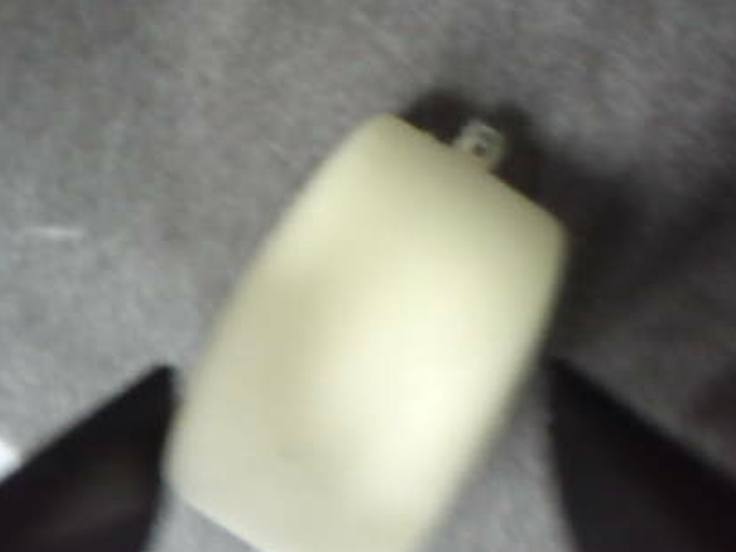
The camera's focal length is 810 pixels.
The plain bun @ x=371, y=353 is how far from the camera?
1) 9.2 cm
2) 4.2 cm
1
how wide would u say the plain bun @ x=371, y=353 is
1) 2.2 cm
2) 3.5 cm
2
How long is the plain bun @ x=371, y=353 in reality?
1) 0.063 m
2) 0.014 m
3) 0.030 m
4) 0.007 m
1
